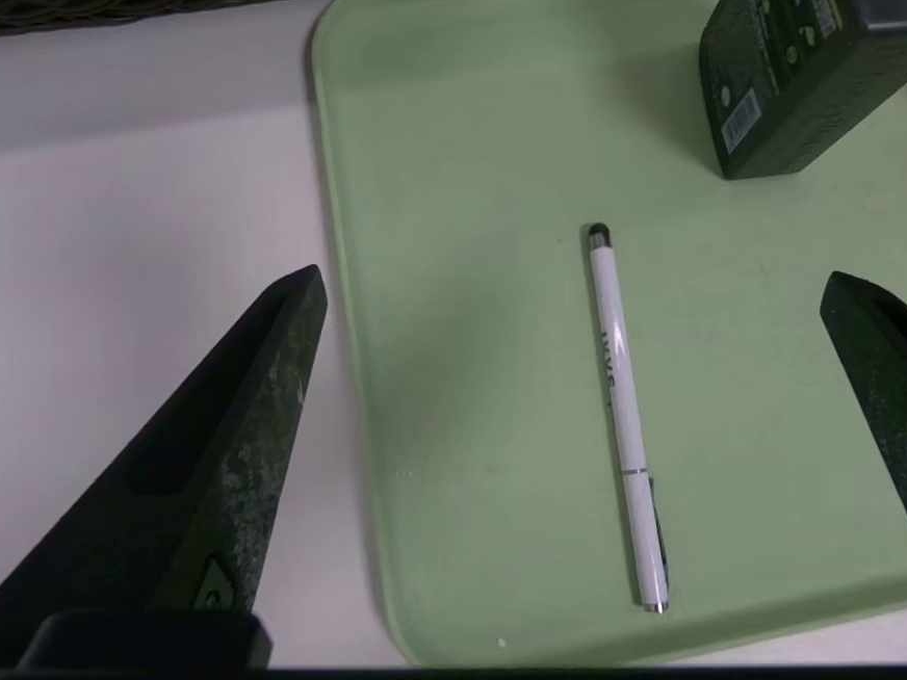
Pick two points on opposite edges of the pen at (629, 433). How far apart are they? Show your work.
True span ≈ 14.0 cm
Edge pixels: (597, 223), (658, 613)
Span in pixels = √((658 − 597)² + (613 − 223)²) = 395 px
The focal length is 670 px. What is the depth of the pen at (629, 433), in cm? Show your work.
Depth = focal length × true span ÷ span in pixels = 670 × 14.0 ÷ 395 = 23.7 cm
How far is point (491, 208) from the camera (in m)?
0.261
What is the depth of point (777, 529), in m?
0.241
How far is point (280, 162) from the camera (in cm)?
26.2
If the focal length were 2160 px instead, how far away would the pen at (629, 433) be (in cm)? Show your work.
Depth = focal length × true span ÷ span in pixels = 2160 × 14.0 ÷ 395 = 76.6 cm
